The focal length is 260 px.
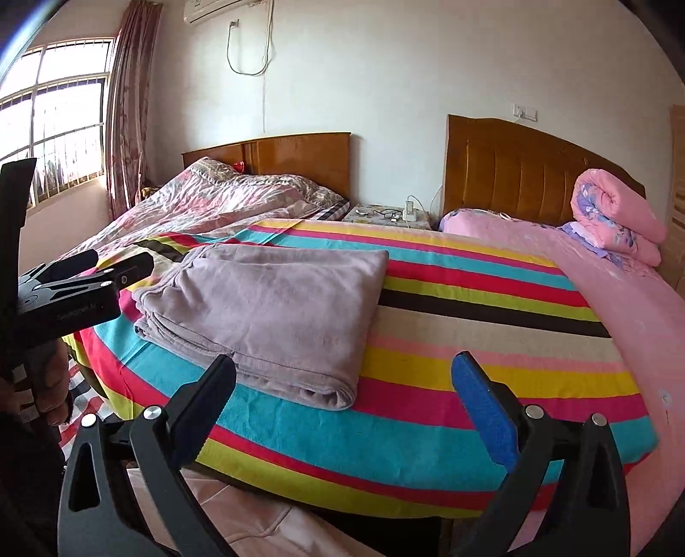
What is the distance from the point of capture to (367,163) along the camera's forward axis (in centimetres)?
162.8

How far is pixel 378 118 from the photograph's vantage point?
1.455 meters

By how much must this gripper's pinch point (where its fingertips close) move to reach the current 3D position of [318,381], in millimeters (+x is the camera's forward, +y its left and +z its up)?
(85, 24, -48)

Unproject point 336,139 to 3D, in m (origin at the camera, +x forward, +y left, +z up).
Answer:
(1.545, 0.053, 0.940)

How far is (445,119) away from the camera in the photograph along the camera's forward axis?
1.350 metres

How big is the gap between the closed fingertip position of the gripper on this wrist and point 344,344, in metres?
0.126

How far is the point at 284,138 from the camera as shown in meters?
1.618

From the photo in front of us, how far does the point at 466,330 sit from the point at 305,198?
141.3 centimetres

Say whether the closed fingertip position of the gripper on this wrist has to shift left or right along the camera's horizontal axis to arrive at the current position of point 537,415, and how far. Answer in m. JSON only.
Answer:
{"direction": "right", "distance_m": 0.062}

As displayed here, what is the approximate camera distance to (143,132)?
1548mm

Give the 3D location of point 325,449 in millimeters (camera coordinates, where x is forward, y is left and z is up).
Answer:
(195, 17, -143)

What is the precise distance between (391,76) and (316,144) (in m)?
0.696

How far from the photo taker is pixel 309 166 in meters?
1.680

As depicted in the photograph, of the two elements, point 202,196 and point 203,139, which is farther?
point 203,139

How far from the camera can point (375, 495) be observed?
157 millimetres

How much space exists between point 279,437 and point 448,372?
18.9 centimetres

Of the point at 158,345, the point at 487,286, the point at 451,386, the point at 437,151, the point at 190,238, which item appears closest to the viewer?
the point at 451,386

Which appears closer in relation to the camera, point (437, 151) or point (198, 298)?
point (198, 298)

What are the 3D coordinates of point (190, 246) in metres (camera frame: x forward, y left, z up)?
(0.593, 0.398, 0.094)

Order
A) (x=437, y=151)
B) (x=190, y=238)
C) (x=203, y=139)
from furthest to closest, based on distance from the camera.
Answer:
(x=203, y=139), (x=437, y=151), (x=190, y=238)

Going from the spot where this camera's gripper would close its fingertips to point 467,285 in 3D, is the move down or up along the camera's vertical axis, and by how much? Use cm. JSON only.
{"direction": "up", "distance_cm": 3.3}

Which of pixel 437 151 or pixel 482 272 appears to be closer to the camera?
pixel 482 272

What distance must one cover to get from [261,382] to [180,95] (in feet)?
8.714

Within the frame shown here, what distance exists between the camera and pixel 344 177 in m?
1.668

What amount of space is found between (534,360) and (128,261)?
433 millimetres

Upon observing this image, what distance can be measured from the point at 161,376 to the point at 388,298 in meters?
0.331

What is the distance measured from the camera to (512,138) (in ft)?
3.908
